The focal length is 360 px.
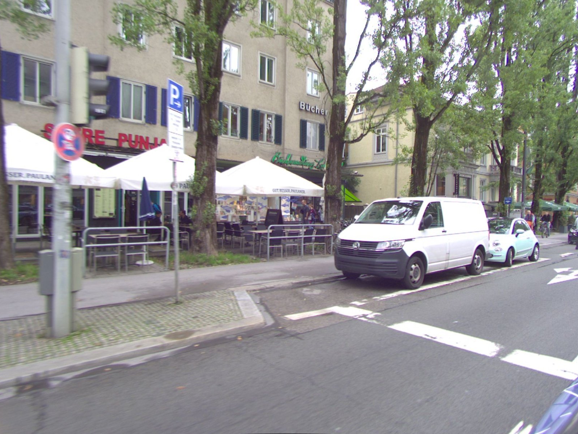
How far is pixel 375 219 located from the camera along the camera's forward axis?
27.4 ft

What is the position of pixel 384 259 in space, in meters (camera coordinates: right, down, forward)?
(1.92, 0.81, 7.19)

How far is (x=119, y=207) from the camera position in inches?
582

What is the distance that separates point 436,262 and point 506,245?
14.6 feet

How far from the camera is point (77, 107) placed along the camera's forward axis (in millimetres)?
4142

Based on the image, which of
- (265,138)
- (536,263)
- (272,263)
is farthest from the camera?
(265,138)

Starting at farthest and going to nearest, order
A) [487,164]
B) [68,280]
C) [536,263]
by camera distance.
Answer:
[487,164], [536,263], [68,280]

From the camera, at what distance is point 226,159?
1678cm

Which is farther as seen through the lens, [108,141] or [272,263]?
[108,141]

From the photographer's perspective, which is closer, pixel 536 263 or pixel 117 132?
pixel 536 263

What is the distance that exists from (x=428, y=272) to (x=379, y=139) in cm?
2907

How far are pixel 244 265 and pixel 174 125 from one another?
4.66 metres

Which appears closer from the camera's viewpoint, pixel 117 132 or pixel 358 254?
pixel 358 254

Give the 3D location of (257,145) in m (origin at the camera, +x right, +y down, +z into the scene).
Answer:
(-1.70, -3.69, 19.24)

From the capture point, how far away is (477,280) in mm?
8391

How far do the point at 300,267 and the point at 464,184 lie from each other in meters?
30.2

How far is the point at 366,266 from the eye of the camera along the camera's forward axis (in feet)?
24.3

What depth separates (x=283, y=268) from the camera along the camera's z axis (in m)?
9.16

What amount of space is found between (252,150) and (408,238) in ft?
43.1

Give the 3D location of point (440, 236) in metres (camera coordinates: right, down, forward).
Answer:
(3.38, 0.41, 8.01)

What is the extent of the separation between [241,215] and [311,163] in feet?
16.1

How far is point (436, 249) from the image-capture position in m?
7.86

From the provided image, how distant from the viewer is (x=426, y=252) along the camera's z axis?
7.55m
